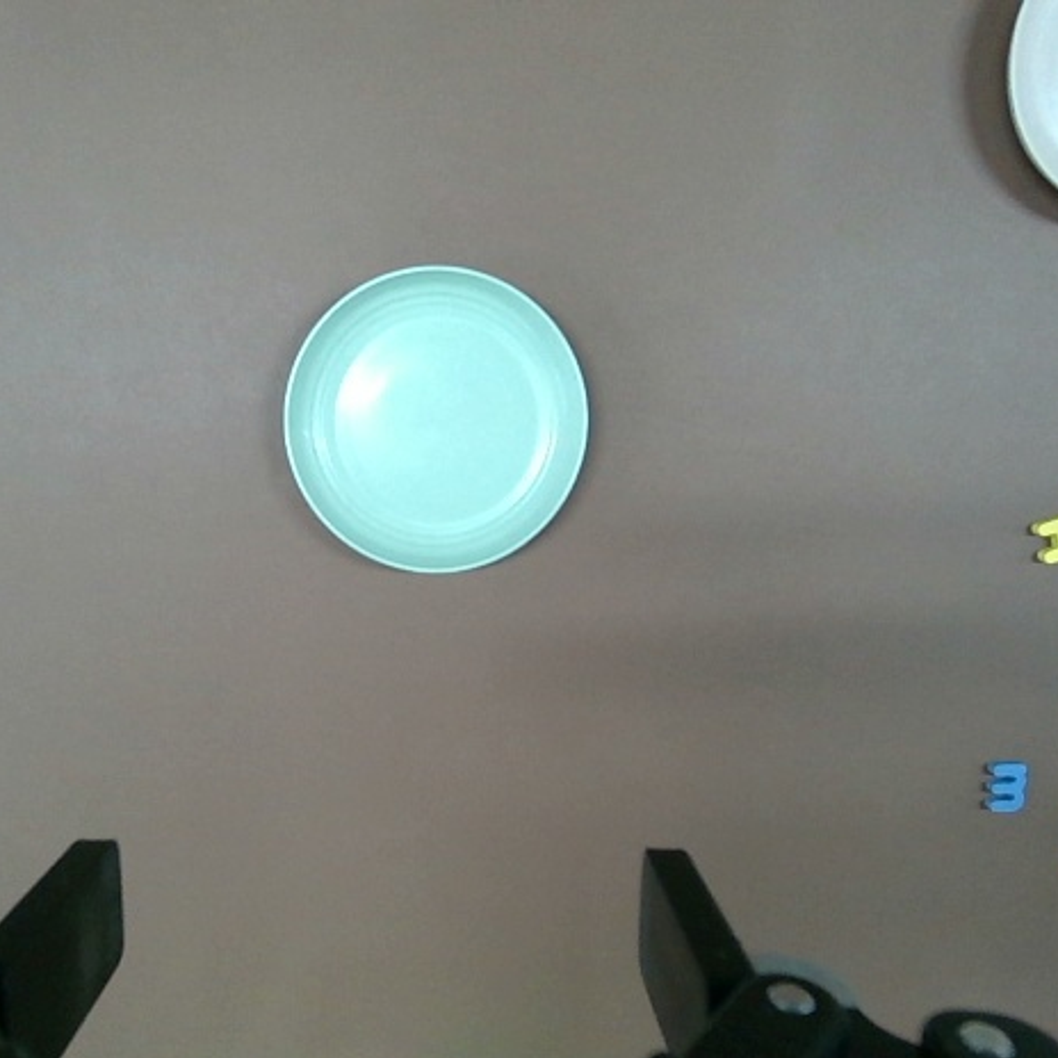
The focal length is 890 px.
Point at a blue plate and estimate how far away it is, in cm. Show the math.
Location: (438, 400)
Edge pixels: (436, 267), (436, 571)
Apparent span = 571 − 267 = 304 px
Real span ≈ 19.9 cm
Depth = focal length × real span ÷ apparent span = 890 × 19.9 ÷ 304 = 58.3 cm
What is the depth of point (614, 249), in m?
0.589
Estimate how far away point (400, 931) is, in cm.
66.5
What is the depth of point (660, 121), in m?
0.577
